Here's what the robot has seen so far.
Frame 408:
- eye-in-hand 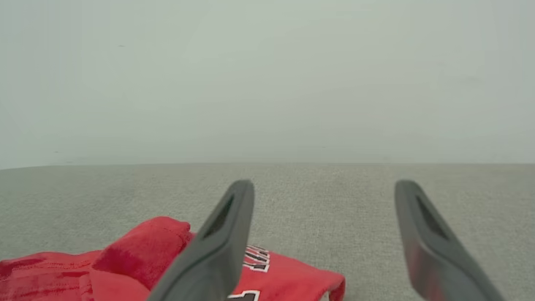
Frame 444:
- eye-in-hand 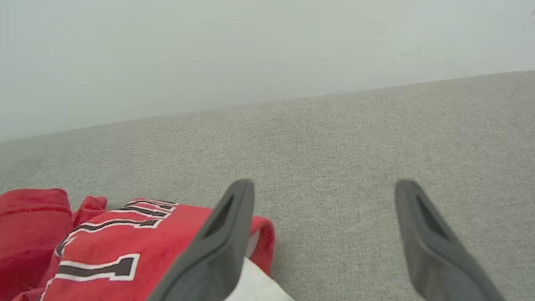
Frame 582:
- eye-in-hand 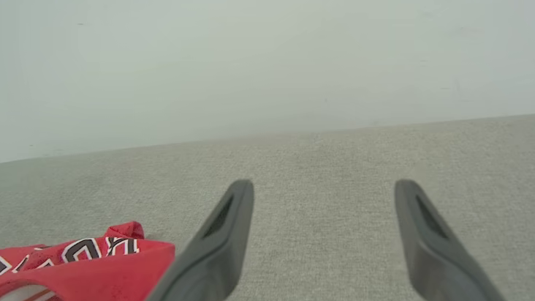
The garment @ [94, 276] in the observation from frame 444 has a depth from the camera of 17.4 centimeters.
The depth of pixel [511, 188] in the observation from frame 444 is 24.6 centimeters.
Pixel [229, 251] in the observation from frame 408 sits 8.5 centimeters from the camera.
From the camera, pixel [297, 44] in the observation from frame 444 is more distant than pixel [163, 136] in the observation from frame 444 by 17.9 centimeters.
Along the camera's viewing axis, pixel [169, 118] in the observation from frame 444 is 49.2 centimeters out.
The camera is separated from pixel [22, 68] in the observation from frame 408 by 83.3 centimeters.
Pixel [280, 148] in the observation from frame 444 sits 35.3 centimeters from the camera.
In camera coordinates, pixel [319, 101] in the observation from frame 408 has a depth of 68.0 centimeters.
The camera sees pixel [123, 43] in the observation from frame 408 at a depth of 74.1 centimeters.
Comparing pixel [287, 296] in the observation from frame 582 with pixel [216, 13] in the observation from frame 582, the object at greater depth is pixel [216, 13] in the observation from frame 582.
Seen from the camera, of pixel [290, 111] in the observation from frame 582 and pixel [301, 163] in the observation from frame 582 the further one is pixel [290, 111] in the observation from frame 582.
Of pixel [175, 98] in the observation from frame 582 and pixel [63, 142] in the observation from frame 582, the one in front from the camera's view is pixel [175, 98] in the observation from frame 582.
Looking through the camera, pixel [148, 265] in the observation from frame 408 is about 31.1 centimeters away.
